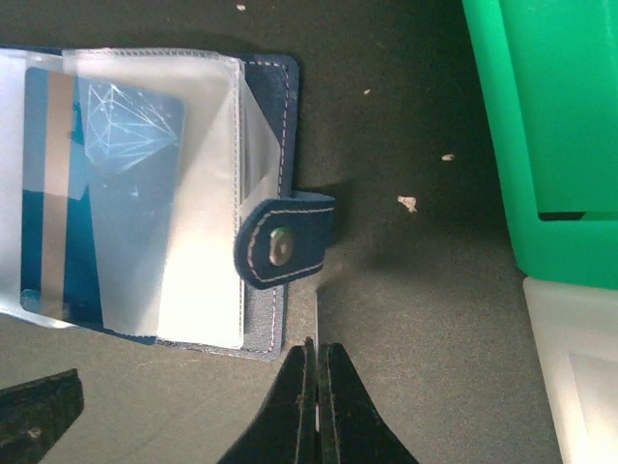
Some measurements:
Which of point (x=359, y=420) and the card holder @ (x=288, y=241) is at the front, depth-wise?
The nearer one is point (x=359, y=420).

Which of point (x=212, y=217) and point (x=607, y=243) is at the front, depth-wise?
The nearer one is point (x=607, y=243).

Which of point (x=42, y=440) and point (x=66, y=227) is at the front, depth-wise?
The nearer one is point (x=42, y=440).

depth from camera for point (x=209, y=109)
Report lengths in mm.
Depth: 113 millimeters.

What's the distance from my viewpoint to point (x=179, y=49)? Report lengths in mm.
119 millimeters.

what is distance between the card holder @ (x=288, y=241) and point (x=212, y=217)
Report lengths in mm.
Roughly 37 millimeters.

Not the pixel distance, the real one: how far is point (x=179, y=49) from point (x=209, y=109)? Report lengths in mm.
25 millimeters

